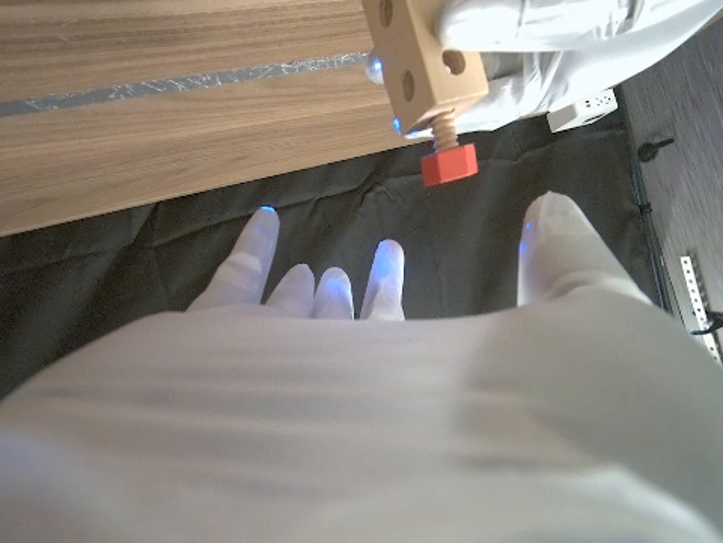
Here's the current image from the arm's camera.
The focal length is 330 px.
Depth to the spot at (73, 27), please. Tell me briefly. Depth: 233mm.
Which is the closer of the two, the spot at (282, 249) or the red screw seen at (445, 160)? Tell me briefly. Going with the red screw seen at (445, 160).
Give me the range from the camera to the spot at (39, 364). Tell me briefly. Somewhere near 464mm.
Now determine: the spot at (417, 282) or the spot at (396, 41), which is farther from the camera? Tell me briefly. the spot at (417, 282)
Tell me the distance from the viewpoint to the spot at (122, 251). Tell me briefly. 513mm, roughly.
